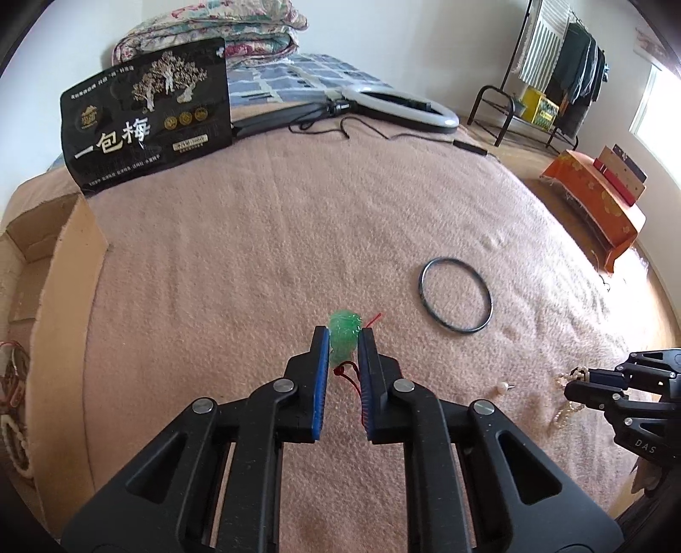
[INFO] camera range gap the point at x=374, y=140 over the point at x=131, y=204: 13.5 centimeters
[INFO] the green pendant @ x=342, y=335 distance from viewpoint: 12.2 centimeters
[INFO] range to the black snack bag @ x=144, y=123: 21.1 centimeters
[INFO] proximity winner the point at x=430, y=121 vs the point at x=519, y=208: The point at x=519, y=208
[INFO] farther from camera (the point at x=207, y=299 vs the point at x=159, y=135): The point at x=159, y=135
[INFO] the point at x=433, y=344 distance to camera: 16.7 centimeters
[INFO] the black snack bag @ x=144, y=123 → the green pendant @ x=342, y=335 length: 32.5 centimeters
